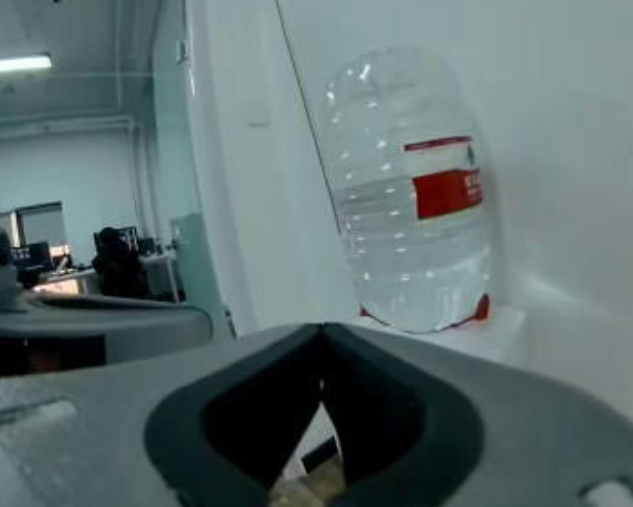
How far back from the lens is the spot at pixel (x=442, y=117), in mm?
~330mm
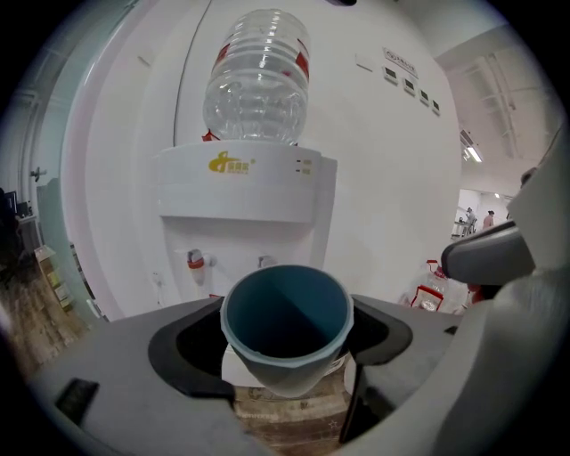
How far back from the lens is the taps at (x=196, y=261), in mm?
~180mm
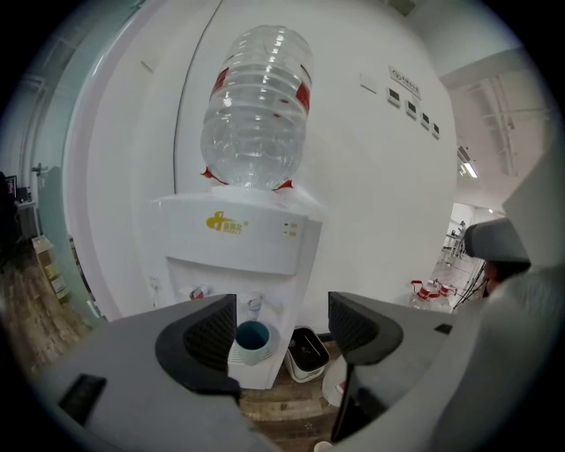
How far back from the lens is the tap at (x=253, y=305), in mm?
~215mm
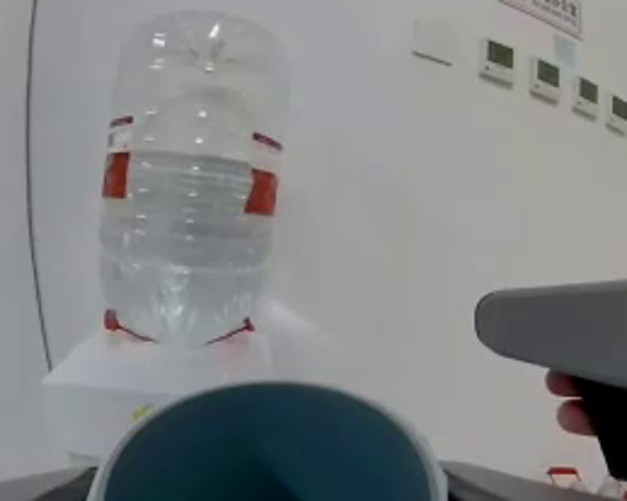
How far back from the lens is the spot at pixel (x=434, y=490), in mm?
~62mm
